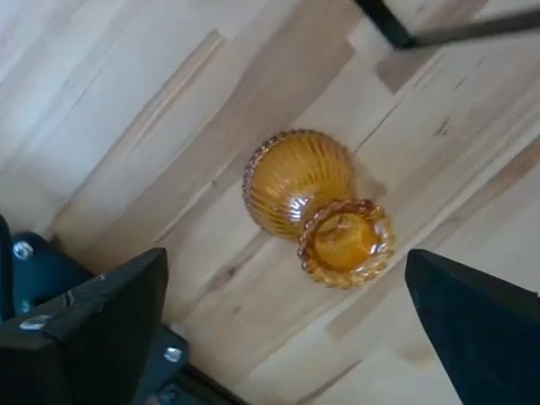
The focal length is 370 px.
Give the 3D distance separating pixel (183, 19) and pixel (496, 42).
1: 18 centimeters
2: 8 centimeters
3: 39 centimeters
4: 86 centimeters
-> 1: 18 centimeters
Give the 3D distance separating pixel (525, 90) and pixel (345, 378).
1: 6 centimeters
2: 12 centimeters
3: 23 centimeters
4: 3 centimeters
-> 3: 23 centimeters
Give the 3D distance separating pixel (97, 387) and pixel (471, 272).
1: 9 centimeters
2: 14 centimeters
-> 1: 9 centimeters
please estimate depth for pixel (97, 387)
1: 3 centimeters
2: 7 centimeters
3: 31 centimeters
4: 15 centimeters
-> 2: 7 centimeters
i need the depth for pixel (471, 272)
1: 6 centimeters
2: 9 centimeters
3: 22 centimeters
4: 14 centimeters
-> 2: 9 centimeters
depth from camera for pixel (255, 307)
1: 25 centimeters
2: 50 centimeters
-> 1: 25 centimeters
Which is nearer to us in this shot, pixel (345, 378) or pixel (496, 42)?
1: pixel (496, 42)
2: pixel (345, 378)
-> 1: pixel (496, 42)
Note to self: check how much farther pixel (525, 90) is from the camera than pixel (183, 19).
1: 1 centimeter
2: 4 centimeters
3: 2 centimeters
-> 2: 4 centimeters
